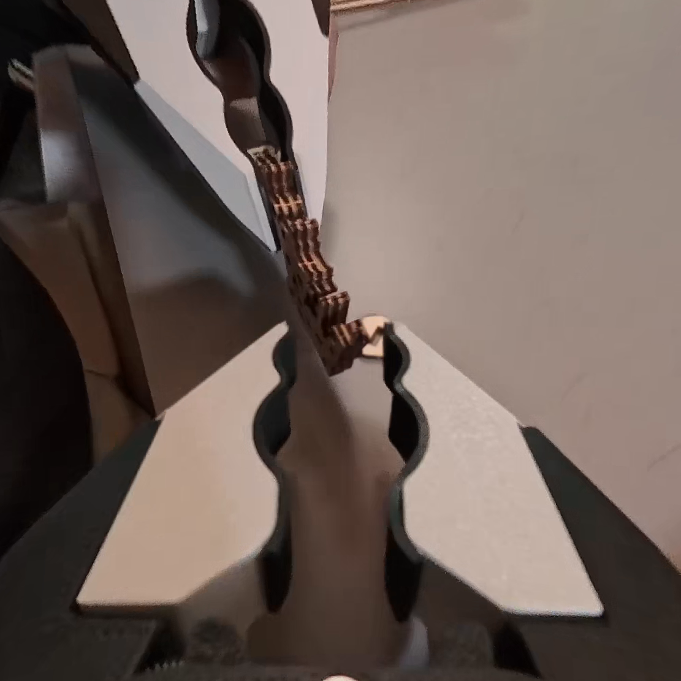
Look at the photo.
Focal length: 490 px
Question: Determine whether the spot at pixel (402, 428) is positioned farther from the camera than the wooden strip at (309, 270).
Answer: no

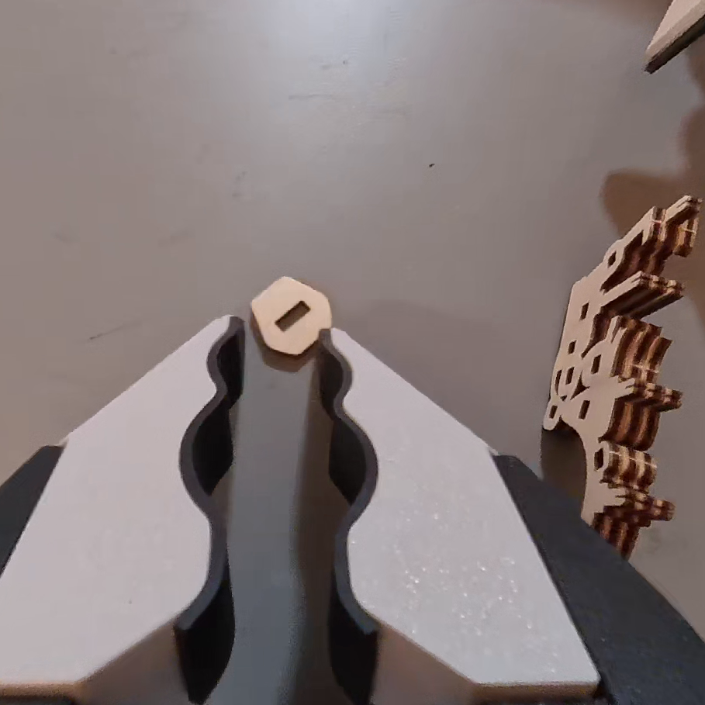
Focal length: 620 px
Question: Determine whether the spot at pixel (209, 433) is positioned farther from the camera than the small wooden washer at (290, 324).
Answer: no

